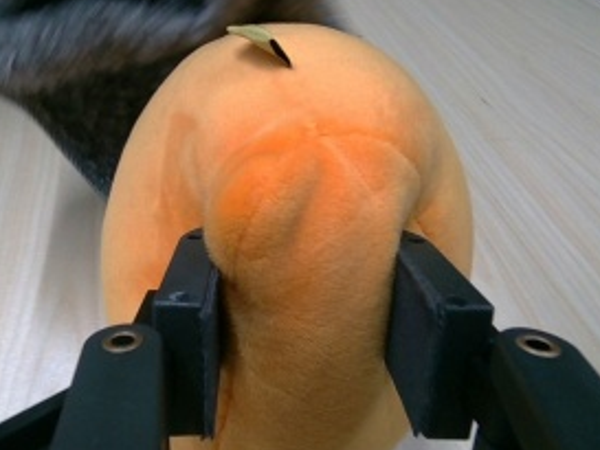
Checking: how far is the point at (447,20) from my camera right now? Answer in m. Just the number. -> 0.458
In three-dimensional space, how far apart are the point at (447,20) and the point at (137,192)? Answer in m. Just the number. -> 0.433
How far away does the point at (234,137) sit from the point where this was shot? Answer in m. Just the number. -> 0.085
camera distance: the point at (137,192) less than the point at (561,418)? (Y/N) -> N
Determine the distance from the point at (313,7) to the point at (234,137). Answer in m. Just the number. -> 0.082
